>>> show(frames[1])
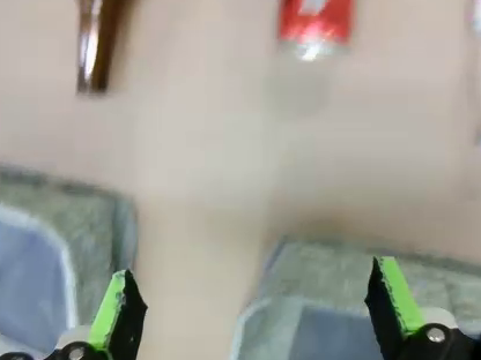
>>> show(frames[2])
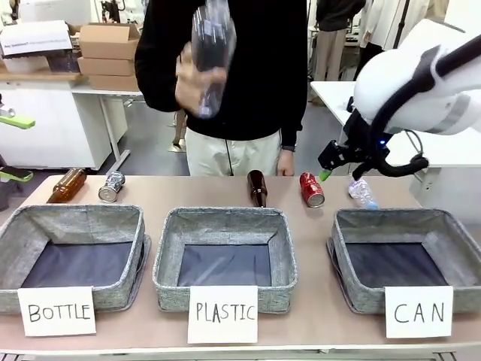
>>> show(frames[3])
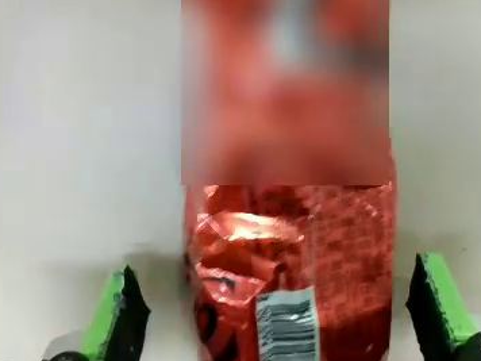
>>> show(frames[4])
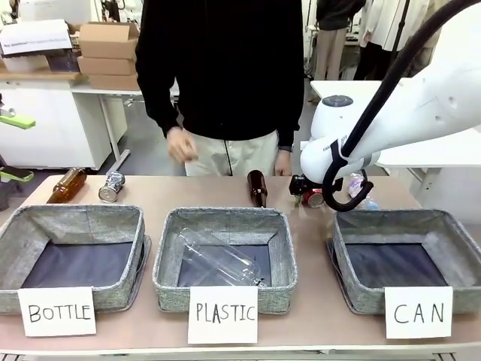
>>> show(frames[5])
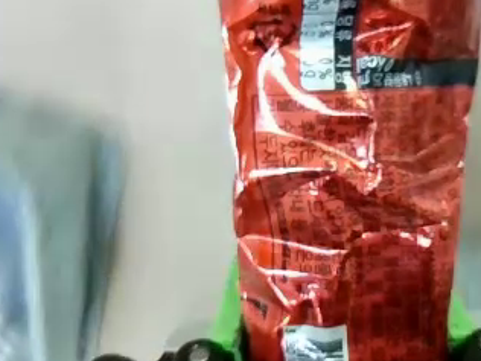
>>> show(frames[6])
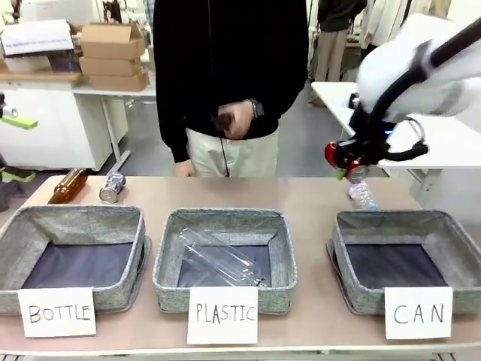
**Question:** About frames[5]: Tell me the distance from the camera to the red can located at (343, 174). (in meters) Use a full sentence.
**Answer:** Along the camera's viewing axis, the red can located at (343, 174) is 0.096 metres out.

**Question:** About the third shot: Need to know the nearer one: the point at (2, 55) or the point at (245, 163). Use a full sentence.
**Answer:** Between the point at (2, 55) and the point at (245, 163), the lens is nearest to the point at (245, 163).

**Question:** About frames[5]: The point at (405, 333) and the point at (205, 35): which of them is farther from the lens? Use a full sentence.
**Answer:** Comparing how far the point at (405, 333) and the point at (205, 35) are from the camera, the farther is the point at (205, 35).

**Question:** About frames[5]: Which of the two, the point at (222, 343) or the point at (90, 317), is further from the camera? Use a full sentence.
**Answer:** Of the two, the point at (222, 343) and the point at (90, 317), the farther is the point at (90, 317).

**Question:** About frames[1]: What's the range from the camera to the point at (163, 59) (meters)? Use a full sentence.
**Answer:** The distance between the camera and the point at (163, 59) comes out to 0.331 metres.

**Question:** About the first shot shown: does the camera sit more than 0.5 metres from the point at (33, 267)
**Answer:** nope

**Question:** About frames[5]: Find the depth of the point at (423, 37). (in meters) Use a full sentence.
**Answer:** In camera coordinates, the point at (423, 37) has a depth of 0.089 metres.

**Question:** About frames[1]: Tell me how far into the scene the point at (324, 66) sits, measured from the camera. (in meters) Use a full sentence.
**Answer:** Measured from the camera, the point at (324, 66) is 0.309 metres away.

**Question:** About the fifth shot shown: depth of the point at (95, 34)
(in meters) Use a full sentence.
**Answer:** The camera sees the point at (95, 34) at a depth of 0.348 metres.

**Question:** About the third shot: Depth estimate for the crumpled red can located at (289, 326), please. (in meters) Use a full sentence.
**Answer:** The estimated depth of the crumpled red can located at (289, 326) from the camera is 0.105 metres.

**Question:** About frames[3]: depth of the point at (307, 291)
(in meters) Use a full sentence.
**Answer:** The point at (307, 291) sits 0.103 metres from the camera.

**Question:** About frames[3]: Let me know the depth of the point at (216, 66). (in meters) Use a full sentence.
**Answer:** As far as I can tell, the point at (216, 66) is 0.097 metres from the camera.

